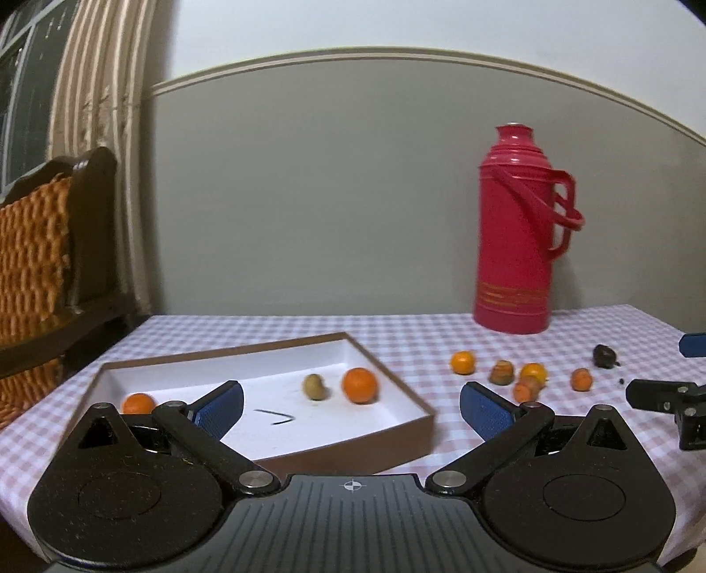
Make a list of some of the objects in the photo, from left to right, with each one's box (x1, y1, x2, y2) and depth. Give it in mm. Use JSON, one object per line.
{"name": "white box", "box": [70, 333, 435, 477], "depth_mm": 301}
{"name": "orange fruit", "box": [122, 393, 157, 414], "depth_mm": 269}
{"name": "small brown fruit", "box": [303, 374, 328, 401], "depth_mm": 345}
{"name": "orange fruit", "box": [342, 367, 378, 404], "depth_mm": 341}
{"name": "orange fruit", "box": [450, 351, 476, 376], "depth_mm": 400}
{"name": "red thermos", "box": [474, 123, 585, 334], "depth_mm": 466}
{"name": "small brown fruit", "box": [489, 360, 514, 386], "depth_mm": 368}
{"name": "small brown fruit", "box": [513, 376, 543, 403], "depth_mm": 318}
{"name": "orange fruit", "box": [520, 363, 548, 387], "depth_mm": 341}
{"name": "orange fruit", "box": [571, 368, 593, 391], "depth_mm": 327}
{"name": "black round object", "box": [593, 344, 619, 369], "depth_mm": 368}

